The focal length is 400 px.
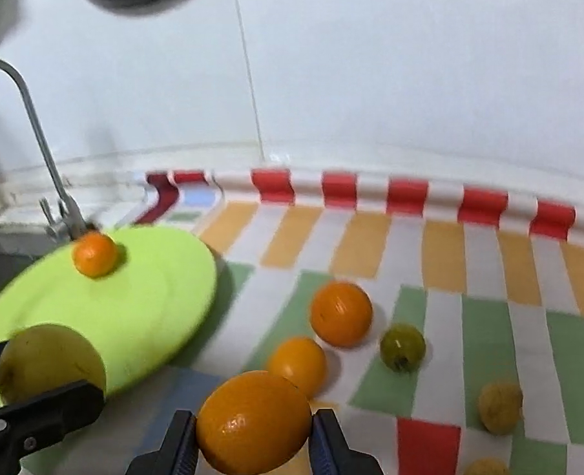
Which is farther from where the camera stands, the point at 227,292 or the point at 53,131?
the point at 53,131

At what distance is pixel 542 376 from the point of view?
207 millimetres

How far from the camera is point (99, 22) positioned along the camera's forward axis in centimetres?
38.2

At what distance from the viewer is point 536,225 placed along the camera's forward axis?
0.337 m

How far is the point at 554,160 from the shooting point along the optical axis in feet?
1.054

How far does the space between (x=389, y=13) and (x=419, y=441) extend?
1.087ft

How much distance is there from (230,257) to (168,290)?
67 millimetres

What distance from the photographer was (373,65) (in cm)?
34.0

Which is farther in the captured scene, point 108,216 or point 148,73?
point 108,216

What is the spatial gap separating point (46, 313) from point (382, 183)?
328 mm

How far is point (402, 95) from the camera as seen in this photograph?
0.347 metres

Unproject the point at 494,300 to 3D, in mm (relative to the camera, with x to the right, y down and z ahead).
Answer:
(154, 41, 272)

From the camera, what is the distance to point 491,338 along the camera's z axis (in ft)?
0.783

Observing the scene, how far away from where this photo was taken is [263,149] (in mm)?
424

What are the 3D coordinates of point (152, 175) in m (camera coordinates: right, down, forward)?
(-0.162, -0.078, 0.451)

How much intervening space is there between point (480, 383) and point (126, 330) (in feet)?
0.807

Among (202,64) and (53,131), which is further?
(53,131)

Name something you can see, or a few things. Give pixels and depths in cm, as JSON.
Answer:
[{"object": "dark green fruit", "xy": [402, 347], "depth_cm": 21.6}, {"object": "chequered cloth", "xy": [537, 335], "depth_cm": 23.7}, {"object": "plate", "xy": [144, 314], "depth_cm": 28.3}]
